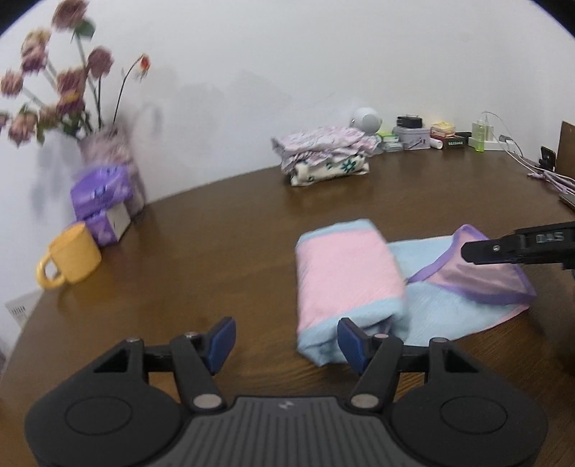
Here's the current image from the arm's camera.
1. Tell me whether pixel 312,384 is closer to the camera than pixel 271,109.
yes
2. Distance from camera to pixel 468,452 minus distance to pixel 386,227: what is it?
-0.319 m
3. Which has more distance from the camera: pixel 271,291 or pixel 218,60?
pixel 218,60
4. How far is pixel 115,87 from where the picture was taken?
0.487 m
